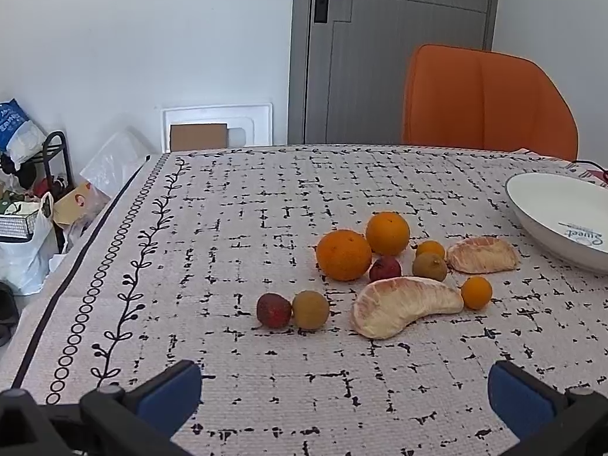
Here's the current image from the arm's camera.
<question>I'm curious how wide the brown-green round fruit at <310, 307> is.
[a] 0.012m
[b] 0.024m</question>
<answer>[b]</answer>
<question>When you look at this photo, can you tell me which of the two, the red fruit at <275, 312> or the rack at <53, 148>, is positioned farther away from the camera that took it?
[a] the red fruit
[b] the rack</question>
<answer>[b]</answer>
